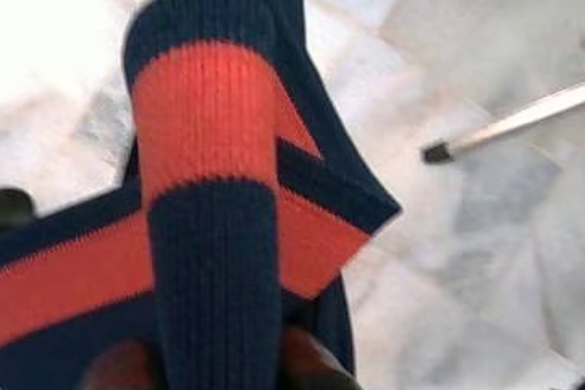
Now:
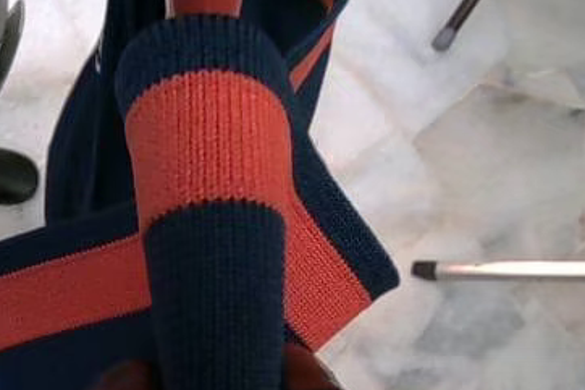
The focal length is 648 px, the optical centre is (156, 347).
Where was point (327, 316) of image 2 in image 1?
moved
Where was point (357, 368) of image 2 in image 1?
[403, 271]
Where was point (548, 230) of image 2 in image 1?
[552, 68]
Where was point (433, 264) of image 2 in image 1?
[443, 145]
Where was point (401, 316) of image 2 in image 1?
[430, 206]
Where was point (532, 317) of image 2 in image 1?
[567, 160]
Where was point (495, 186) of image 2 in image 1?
[479, 46]
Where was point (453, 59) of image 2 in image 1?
out of view
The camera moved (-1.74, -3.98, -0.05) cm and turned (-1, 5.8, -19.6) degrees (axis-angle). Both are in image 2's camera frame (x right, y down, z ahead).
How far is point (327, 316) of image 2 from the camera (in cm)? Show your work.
Same point in image 1: it moved, so can't triangulate
Estimated depth ~ 11.0 cm
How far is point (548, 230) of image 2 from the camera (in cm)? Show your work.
Same point in image 1: (552, 68)
Lens distortion: small
Without the rotation = (552, 68) rotated by (1, -5.8, 19.6) degrees = (537, 203)
Disparity in y = 203 - 230 = -27 px
Pixels from centre = 203 - 347 = -144 px
Depth = (focal length * move down - pixels from centre * move ahead) / disparity = (648 * (-3.98) - (-144) * (-0.05)) / (-27) = (-2579.04 - 7.2) / (-27) = -2586.24 / (-27) = 95.8 cm
